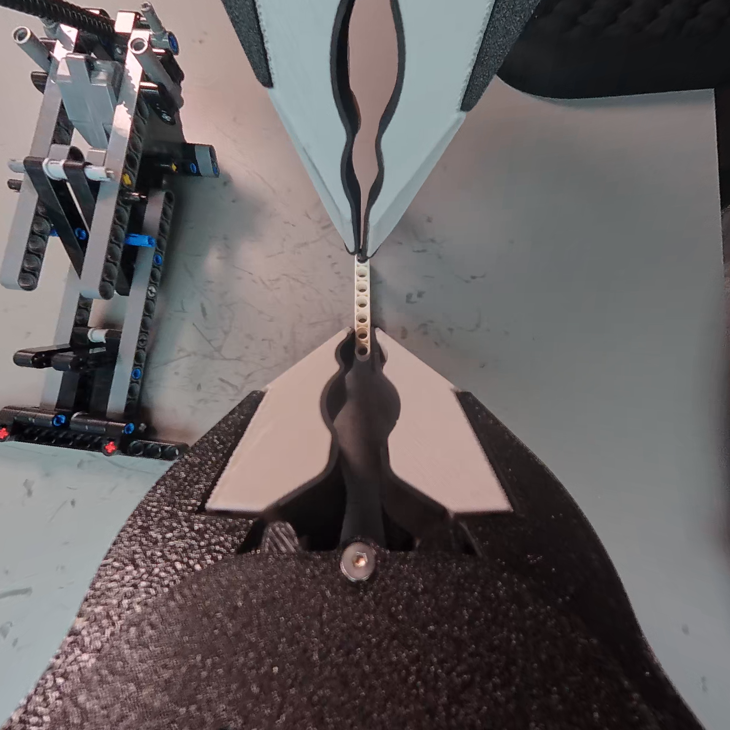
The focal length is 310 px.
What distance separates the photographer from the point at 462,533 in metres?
0.062

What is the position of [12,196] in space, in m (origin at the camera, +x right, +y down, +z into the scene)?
(-0.203, -0.097, 0.177)

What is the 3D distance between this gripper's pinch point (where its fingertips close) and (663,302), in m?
0.152

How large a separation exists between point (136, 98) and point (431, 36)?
0.125m

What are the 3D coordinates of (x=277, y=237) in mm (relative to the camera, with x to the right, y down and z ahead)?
(-48, -70, 168)

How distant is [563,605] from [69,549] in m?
0.190

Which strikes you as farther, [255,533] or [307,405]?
[307,405]

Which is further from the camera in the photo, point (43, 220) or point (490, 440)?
point (43, 220)

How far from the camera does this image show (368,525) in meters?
0.136

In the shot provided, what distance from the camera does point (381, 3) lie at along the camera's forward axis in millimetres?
203

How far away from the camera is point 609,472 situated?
0.138 meters

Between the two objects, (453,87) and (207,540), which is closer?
(207,540)

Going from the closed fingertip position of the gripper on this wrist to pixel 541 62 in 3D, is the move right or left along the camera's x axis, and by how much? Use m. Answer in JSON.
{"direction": "right", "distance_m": 0.099}

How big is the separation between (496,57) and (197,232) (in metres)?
0.156

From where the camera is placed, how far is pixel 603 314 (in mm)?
154

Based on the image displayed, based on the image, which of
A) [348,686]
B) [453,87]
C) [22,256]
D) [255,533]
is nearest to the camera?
[348,686]

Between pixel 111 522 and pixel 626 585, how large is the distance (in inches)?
8.85

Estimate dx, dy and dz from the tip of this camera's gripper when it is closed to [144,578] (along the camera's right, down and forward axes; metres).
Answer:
(-0.038, 0.051, -0.100)

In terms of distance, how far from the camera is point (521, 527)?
61 millimetres

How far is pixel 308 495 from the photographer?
6.8 cm

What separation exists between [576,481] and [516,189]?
0.154 m

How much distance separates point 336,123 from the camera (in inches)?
3.84

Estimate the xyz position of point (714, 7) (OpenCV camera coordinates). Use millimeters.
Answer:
(193, -197, 169)

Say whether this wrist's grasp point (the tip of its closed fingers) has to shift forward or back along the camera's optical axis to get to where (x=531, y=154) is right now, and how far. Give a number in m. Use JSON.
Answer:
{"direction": "forward", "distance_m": 0.023}

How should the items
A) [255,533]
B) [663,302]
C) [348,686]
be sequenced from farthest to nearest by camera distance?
[663,302], [255,533], [348,686]

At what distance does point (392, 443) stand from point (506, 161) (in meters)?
0.183

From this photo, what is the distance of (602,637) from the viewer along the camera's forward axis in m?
0.046
